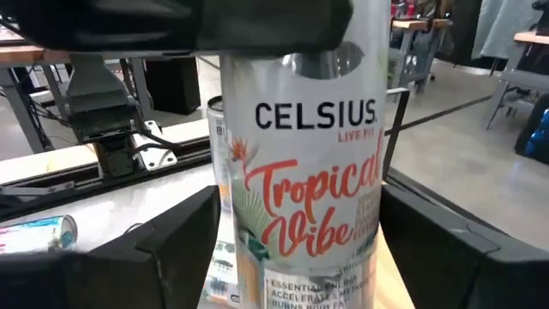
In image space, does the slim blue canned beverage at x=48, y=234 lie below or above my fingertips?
below
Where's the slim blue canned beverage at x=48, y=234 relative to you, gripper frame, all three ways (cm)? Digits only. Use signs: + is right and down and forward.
[-24.8, 12.7, 14.6]
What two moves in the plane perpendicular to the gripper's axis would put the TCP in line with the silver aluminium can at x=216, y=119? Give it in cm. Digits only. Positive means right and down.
[-7.8, 2.3]
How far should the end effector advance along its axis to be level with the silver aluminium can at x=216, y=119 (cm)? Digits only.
22.7
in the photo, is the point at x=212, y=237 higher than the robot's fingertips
no
